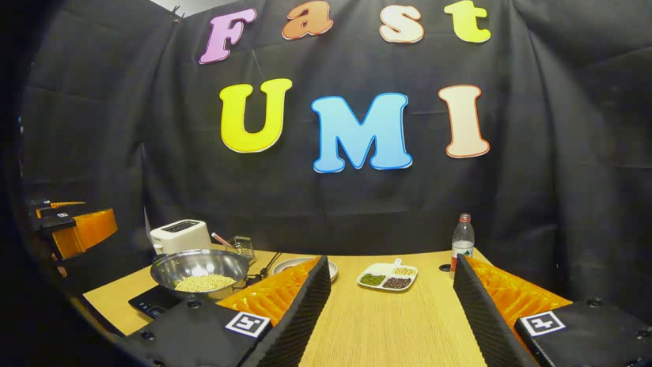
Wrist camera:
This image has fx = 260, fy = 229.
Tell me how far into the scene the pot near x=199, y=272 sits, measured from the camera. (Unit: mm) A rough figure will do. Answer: 612 mm
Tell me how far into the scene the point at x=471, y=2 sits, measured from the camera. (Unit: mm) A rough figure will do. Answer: 739 mm
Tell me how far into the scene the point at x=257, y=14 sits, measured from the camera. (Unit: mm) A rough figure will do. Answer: 984 mm
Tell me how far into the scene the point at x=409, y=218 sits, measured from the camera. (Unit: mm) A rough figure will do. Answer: 875 mm
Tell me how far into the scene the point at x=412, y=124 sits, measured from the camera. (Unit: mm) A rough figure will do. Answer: 845 mm
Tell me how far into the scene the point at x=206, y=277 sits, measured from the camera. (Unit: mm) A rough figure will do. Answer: 601 mm
